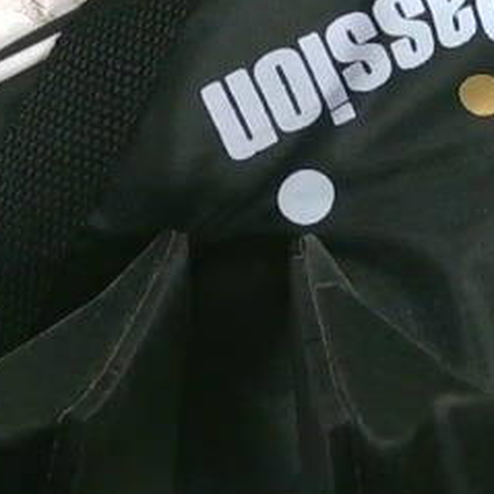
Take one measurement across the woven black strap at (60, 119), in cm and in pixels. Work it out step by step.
Actual size ≈ 2.1 cm
Edge pixels: (27, 101), (119, 152)
Apparent size = √((119 - 27)² + (152 - 101)²) = 105 px
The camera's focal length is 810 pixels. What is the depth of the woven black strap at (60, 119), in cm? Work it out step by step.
Depth = focal length × actual size / apparent size = 810 × 2.1 / 105 = 16.2 cm
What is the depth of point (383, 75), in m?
0.16
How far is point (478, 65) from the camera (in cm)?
15.9
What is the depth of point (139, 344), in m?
0.10
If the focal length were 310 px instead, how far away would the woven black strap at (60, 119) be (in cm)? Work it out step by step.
Depth = focal length × actual size / apparent size = 310 × 2.1 / 105 = 6.2 cm
